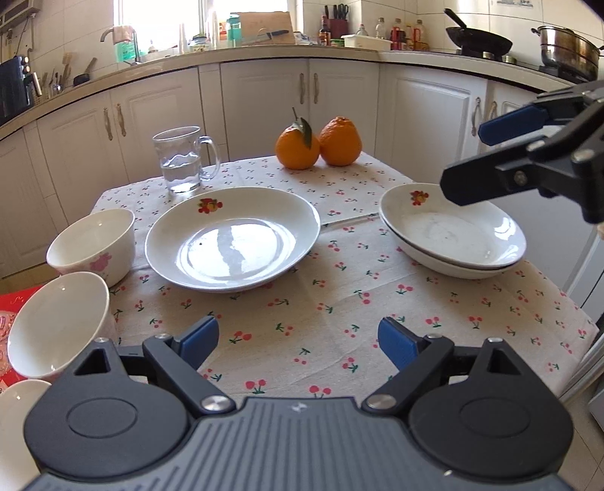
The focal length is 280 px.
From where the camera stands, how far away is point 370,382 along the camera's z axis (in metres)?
0.171

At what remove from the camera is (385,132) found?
1.252 meters

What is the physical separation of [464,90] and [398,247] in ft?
2.786

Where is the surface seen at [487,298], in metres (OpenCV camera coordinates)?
(0.182, 0.043, 0.226)

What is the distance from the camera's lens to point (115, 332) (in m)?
0.175

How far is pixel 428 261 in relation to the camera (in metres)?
0.239

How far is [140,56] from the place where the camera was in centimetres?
103.6

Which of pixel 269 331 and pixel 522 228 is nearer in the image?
pixel 269 331

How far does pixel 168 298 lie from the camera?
0.782 feet

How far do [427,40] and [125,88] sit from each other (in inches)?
64.25

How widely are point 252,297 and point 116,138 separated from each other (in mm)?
1077

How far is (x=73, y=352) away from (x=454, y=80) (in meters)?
1.188

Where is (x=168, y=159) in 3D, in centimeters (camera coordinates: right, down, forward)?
(-19.9, -14.3, 37.8)

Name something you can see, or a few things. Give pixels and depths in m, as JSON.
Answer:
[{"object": "cherry-print tablecloth", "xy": [340, 314], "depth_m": 0.224}]

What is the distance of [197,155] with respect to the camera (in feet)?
1.308

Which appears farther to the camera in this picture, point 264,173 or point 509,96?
point 509,96

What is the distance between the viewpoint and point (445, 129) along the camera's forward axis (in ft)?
2.933

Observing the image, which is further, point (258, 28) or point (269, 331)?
point (258, 28)
